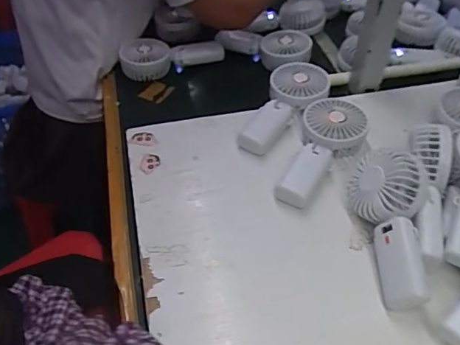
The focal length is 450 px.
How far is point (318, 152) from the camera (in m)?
0.57
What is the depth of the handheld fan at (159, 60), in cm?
79.8
